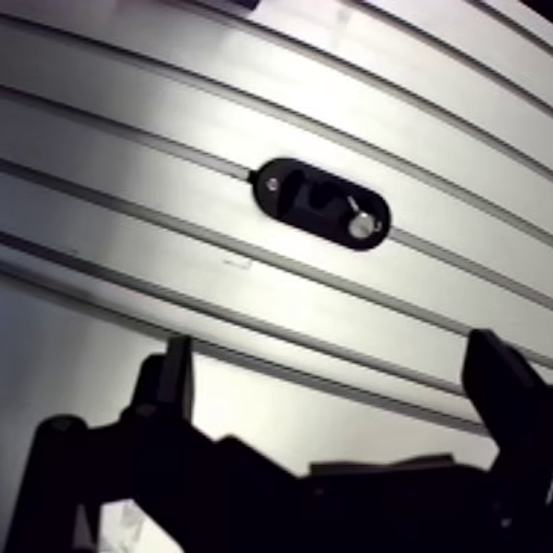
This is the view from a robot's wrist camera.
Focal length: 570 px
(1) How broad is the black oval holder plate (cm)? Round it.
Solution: 4 centimetres
